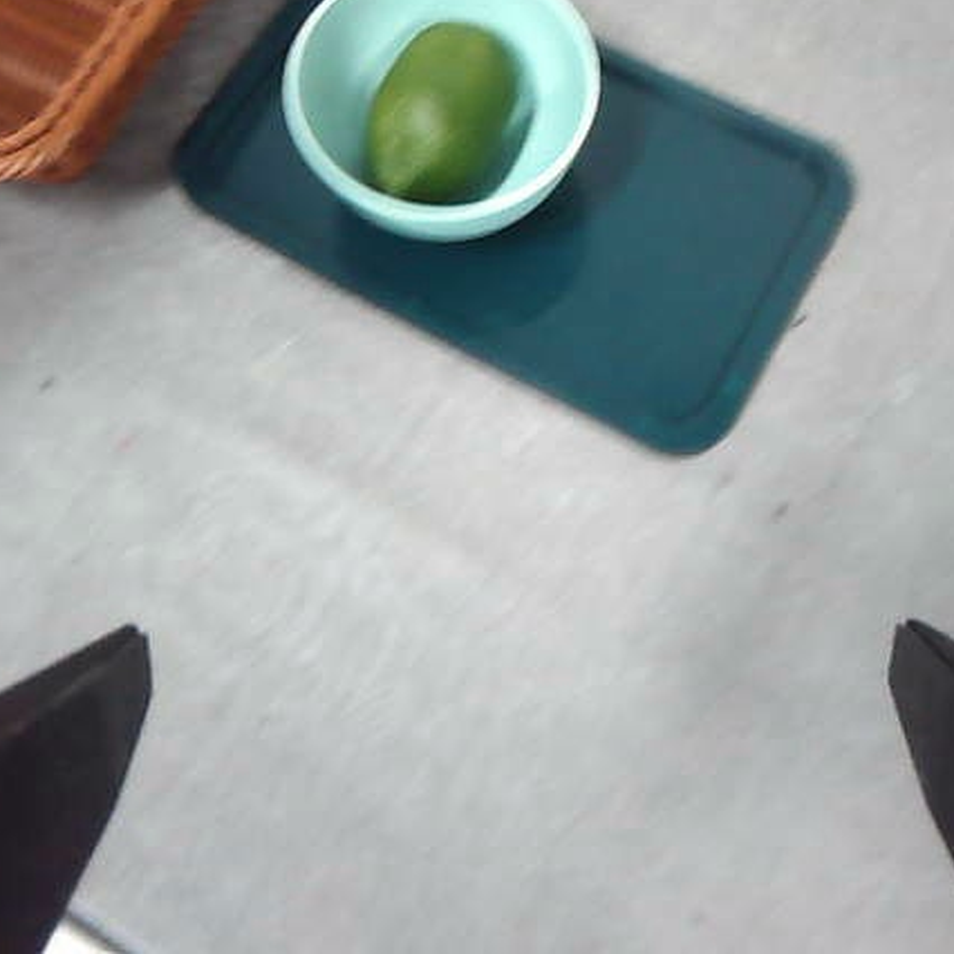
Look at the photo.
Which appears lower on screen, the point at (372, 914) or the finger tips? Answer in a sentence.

In the 2D image, the point at (372, 914) appears lower than the finger tips.

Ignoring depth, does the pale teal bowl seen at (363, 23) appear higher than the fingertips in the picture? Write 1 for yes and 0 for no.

1.

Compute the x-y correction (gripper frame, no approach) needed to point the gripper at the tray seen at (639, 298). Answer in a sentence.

In the end effector's frame, pointing the fingers straight at the tray seen at (639, 298) calls for a shift of 5.1 cm right and 3.8 cm down.

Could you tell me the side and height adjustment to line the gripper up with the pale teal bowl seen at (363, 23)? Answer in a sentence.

6.5 cm left and 7.1 cm up should do it.

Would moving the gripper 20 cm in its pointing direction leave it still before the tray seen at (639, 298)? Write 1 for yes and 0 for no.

1

